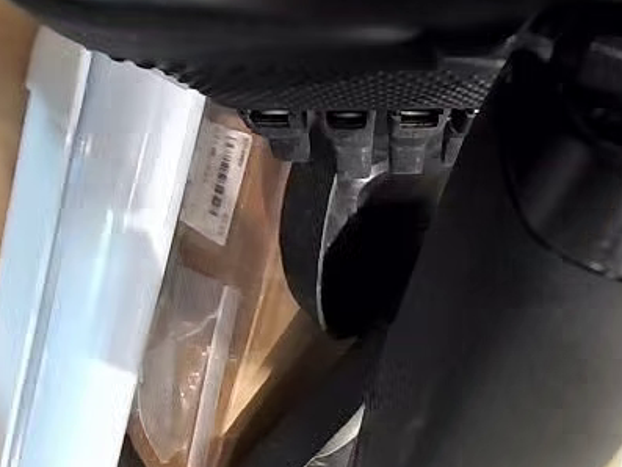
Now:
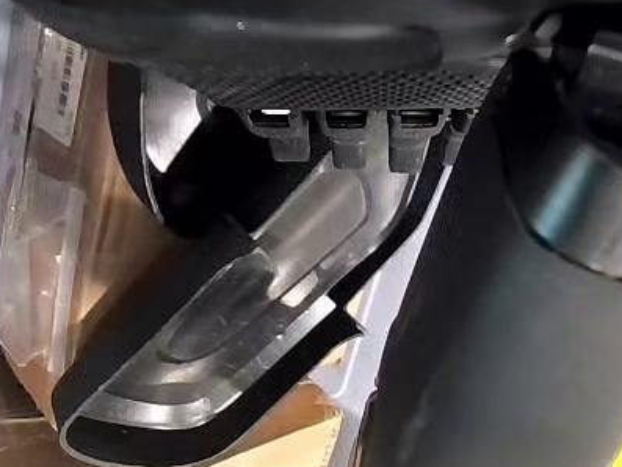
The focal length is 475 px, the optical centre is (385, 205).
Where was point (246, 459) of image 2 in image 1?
out of view
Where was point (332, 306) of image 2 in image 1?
hidden
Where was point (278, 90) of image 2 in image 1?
on the gripper
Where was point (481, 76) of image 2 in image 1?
on the gripper
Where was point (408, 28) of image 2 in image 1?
on the gripper
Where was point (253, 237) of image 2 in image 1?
hidden
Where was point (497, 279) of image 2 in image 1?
on the gripper
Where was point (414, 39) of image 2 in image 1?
on the gripper
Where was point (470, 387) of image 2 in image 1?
on the gripper
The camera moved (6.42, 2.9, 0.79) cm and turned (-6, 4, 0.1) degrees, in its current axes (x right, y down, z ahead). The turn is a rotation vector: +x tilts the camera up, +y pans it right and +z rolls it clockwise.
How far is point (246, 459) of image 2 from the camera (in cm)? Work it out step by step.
Match in image 1: out of view, so can't triangulate
Depth by eye ≈ 34.4 cm
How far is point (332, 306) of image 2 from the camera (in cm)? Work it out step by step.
Match in image 1: hidden, so can't triangulate
Depth by eye ≈ 33.2 cm
